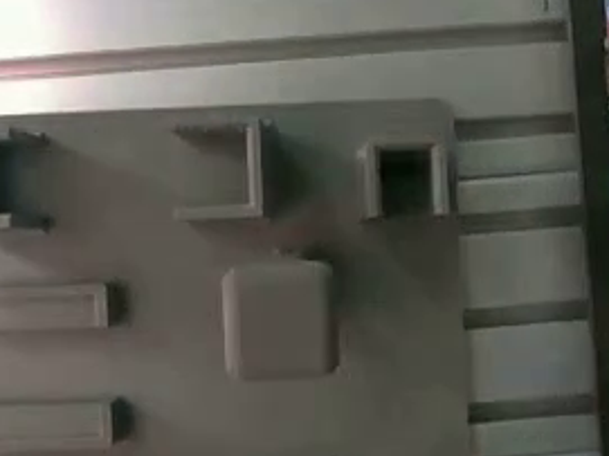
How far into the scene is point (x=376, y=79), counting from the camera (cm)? 37.2 centimetres
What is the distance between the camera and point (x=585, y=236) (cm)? 35.9 centimetres
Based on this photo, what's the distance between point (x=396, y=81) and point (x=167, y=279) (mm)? 125 millimetres
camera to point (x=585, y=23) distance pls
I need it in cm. 35.1 centimetres
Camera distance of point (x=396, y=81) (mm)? 372 millimetres
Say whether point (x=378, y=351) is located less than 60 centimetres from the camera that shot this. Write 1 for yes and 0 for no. 1
